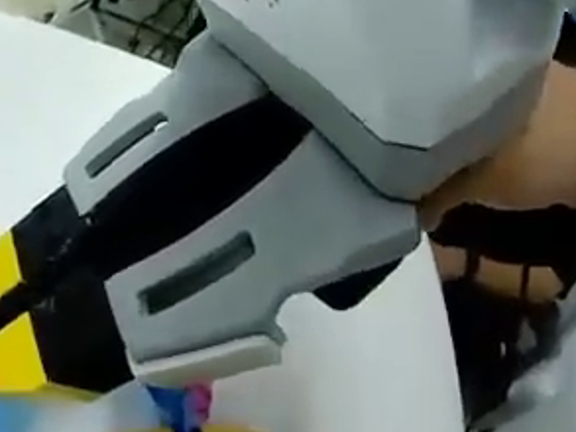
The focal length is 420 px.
[request] Compare the depth of point x=333, y=152 and point x=229, y=48. Which is farther?
[reply] Point x=229, y=48
[request] How far into the scene is point x=38, y=179, counting from the camera?
[reply] About 0.222 metres
[request] Out of point x=476, y=105 and point x=22, y=297, which one is the farther away?
[reply] Point x=22, y=297
[request] How far is it from point x=345, y=342 over to point x=333, y=152?
[reply] About 0.209 metres
[request] From the viewpoint of this shot, is point x=345, y=342 under 0.53 metres away? (Y/N)
[reply] Y
